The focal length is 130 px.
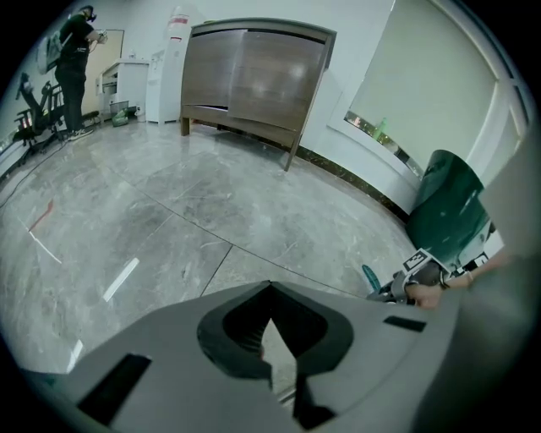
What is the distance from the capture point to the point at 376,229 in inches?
23.91

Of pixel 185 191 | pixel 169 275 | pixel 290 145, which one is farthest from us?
pixel 290 145

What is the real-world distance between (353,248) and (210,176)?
24.12 inches

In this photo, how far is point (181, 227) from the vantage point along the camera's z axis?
272 mm

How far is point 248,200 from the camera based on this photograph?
41.9 centimetres

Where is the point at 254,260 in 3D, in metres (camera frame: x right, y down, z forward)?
(-0.034, 0.096, 0.279)

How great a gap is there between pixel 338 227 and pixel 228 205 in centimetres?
42.9

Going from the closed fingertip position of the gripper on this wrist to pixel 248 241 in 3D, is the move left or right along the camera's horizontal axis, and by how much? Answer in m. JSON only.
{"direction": "left", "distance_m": 0.060}

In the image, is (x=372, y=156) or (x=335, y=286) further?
(x=372, y=156)

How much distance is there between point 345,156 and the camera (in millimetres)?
926

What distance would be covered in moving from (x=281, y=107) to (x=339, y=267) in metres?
0.71

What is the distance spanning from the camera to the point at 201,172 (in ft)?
1.49

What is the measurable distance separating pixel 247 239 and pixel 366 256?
459 mm

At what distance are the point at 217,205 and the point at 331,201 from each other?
1.815 feet

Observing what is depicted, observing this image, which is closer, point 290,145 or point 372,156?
point 290,145

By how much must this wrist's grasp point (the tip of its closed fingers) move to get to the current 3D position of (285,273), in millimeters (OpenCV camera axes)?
(30, 75, 171)

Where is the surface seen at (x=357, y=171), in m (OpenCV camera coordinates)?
(0.779, -0.418, 0.960)

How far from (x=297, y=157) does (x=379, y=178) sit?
0.79 m

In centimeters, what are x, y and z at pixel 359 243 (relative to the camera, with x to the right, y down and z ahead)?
(37.8, 10.3, 46.2)

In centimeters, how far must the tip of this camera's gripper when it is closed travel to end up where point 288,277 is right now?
19.0

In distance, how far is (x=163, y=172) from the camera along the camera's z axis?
0.39 m

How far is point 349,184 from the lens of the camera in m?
1.02

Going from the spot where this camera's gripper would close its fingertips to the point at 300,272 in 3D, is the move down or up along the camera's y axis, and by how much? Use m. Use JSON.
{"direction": "down", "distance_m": 0.080}

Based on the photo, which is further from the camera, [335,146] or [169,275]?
[335,146]

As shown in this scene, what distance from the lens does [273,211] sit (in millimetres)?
423

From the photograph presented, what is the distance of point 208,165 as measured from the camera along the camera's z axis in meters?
0.51

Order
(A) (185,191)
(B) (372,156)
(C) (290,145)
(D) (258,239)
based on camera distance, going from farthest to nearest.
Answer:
1. (B) (372,156)
2. (C) (290,145)
3. (A) (185,191)
4. (D) (258,239)
